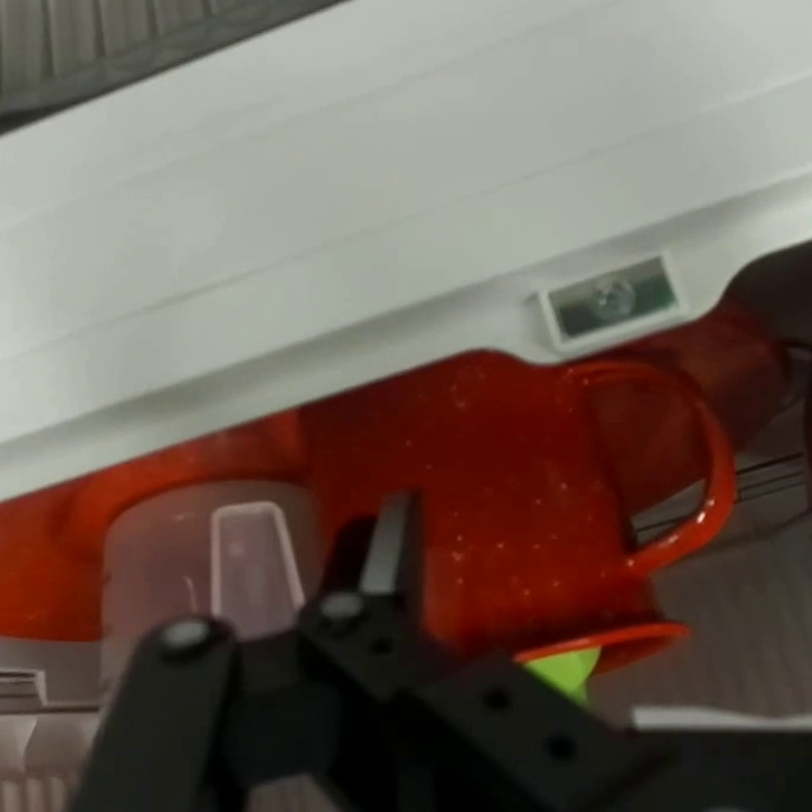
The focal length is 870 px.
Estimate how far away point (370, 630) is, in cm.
11.0
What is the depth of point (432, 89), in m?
0.145
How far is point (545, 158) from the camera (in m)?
0.138
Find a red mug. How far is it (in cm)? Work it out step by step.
Location: (469, 433)
Edges: (318, 499), (725, 521)
Apparent size = sqrt((725 - 318)**2 + (521 - 499)**2) = 408 px
Physical size ~ 10.4 cm
Depth = focal length * physical size / apparent size = 870 * 10.4 / 408 = 22.2 cm
